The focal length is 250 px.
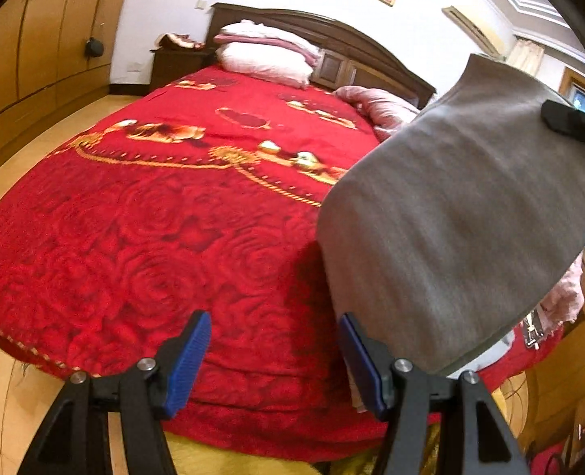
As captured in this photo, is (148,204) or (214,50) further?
(214,50)

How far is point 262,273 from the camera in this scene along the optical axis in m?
0.236

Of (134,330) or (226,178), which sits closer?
(134,330)

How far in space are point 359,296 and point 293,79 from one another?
4.830 feet

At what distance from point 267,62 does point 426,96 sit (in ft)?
5.480

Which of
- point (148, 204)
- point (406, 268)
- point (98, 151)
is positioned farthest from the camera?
point (98, 151)

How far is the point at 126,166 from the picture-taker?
28.2 centimetres

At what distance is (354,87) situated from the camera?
4.595ft

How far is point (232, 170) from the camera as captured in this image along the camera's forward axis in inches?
14.00

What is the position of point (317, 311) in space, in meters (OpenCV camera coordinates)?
(0.024, 0.069, 0.226)

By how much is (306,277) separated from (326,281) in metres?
0.021

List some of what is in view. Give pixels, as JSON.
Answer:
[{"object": "pants", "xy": [458, 217]}]

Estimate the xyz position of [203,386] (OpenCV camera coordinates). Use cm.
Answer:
(-6.3, 10.8, 14.9)

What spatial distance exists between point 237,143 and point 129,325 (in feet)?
1.233

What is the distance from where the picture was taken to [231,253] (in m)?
0.239

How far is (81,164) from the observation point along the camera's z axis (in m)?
0.258

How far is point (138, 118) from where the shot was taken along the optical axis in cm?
42.2

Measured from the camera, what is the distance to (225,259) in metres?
0.232
